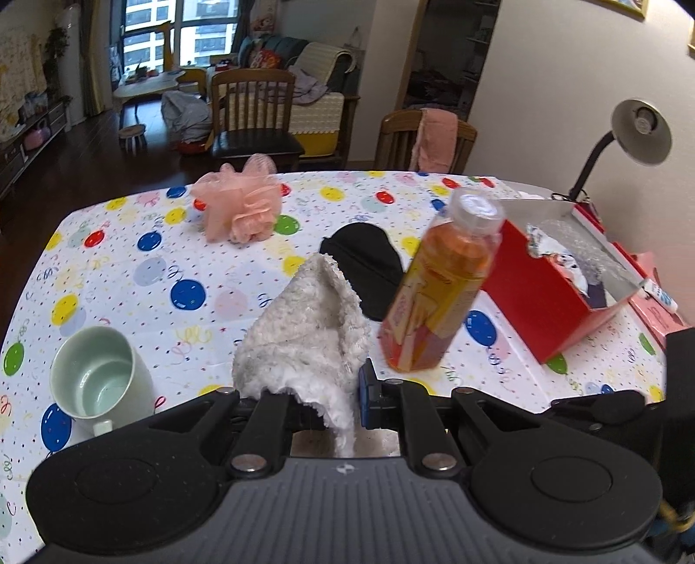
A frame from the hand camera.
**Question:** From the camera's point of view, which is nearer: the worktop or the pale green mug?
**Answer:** The pale green mug, I think.

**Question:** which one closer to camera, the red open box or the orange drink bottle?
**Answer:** I'd say the orange drink bottle.

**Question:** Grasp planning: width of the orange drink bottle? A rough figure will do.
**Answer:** The orange drink bottle: about 6 centimetres.

